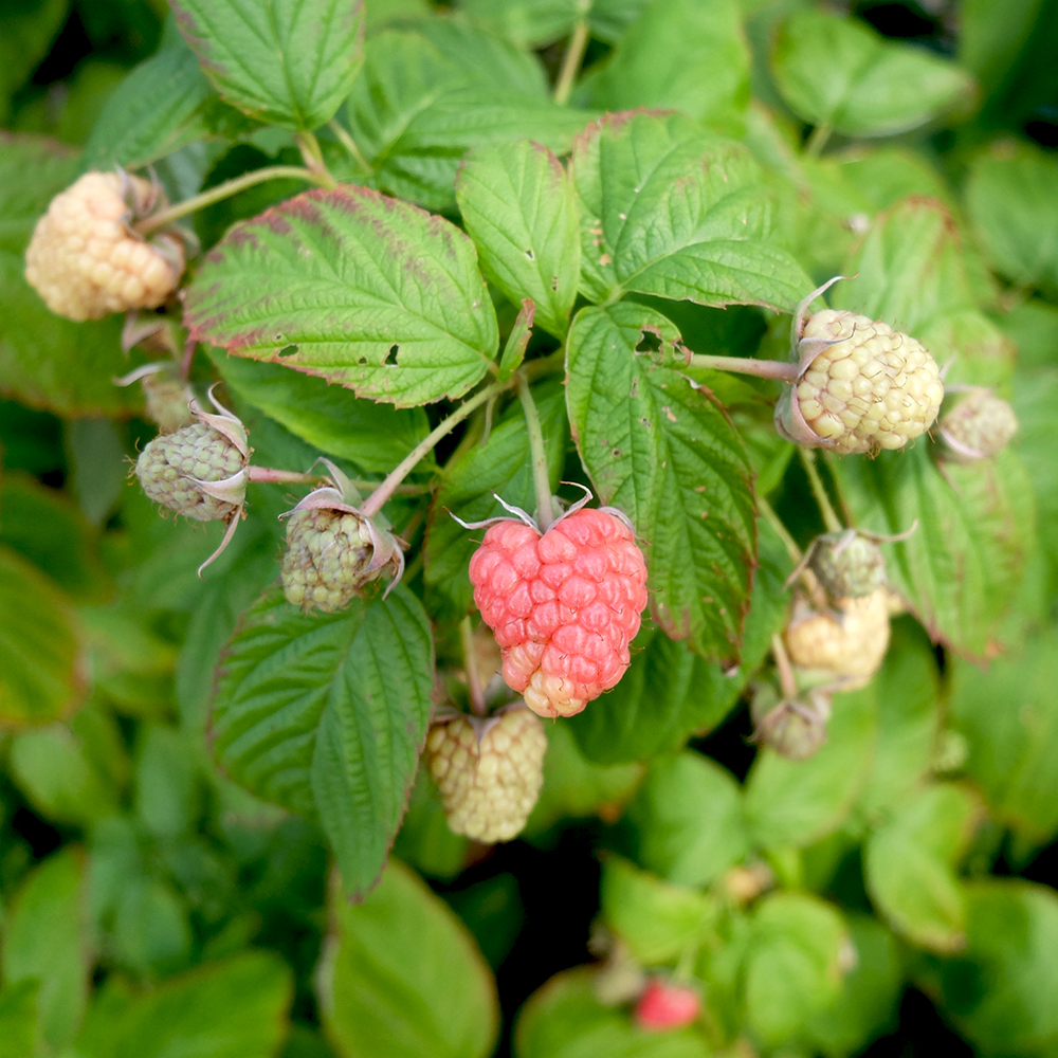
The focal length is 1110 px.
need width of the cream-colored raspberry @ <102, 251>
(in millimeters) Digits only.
18

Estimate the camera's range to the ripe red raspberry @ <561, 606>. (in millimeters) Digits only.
111

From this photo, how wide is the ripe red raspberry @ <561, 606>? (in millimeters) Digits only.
20

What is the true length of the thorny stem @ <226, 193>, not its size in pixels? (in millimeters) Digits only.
26

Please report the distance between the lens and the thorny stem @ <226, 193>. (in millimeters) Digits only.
142

